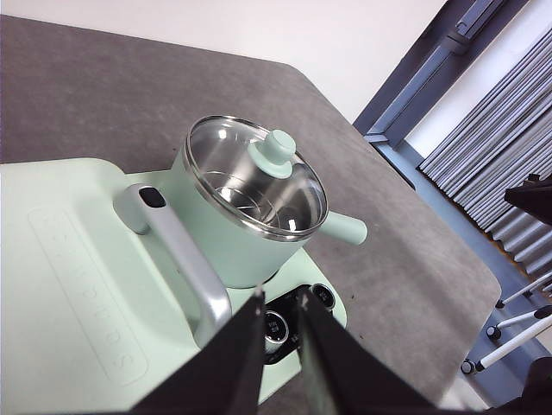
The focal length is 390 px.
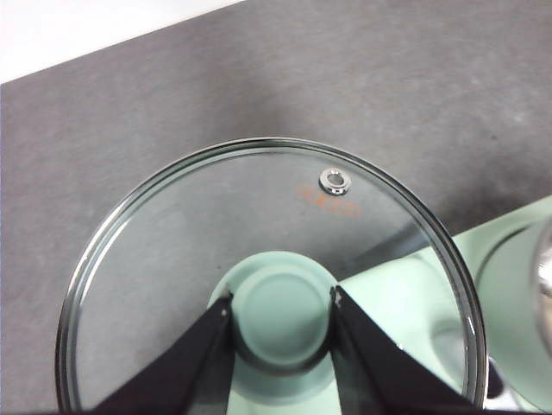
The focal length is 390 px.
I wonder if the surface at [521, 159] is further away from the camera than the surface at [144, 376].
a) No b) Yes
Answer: b
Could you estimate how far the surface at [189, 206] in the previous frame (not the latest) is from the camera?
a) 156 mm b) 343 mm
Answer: b
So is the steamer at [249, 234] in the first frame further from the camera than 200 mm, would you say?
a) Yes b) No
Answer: a
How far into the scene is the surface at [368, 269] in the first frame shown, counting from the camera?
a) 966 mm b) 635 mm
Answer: b
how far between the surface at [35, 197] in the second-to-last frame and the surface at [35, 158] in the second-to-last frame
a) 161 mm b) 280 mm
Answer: a
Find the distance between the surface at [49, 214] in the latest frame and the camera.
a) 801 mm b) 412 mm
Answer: b
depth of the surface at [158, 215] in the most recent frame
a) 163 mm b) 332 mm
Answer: a
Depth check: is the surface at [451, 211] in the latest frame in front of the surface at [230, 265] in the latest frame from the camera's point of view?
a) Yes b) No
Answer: b
